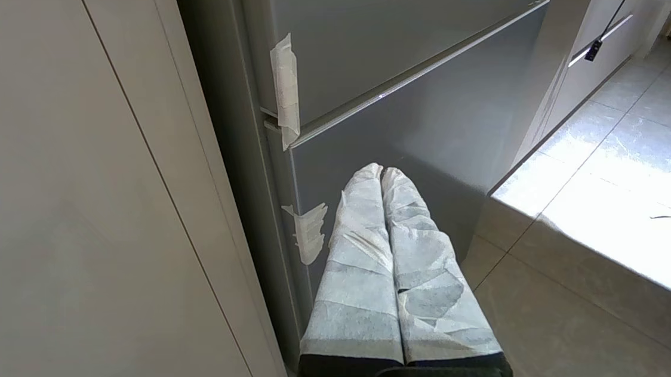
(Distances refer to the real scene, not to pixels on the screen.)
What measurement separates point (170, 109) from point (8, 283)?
8.91 inches

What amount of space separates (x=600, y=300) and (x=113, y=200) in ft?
4.030

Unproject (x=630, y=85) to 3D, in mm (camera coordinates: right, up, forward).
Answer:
(1448, 509, 1873)

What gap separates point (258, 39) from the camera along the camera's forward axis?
34.5cm

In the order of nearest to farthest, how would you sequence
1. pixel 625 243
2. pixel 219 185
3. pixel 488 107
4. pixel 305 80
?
pixel 305 80, pixel 219 185, pixel 488 107, pixel 625 243

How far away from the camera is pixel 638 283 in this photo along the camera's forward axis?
110.6 cm

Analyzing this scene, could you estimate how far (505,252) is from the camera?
3.911 ft

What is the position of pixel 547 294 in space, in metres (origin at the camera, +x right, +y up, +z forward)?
(0.607, -0.306, 1.082)

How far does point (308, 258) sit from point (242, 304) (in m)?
0.189

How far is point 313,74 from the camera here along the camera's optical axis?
384 mm

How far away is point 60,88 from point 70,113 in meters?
0.023

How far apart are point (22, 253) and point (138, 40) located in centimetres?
22.7

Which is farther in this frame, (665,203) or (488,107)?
(665,203)

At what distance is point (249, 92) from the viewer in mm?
396

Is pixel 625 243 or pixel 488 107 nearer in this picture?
pixel 488 107

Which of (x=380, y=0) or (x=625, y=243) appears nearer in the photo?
(x=380, y=0)

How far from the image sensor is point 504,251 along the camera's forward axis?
3.912 ft

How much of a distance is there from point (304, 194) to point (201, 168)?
124 mm

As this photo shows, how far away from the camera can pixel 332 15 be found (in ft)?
1.195

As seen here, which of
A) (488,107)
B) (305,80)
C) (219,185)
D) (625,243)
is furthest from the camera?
(625,243)

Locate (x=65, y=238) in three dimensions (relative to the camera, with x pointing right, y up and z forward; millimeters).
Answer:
(-268, -50, 390)

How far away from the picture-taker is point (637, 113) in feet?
5.621

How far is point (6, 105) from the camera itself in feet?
1.005
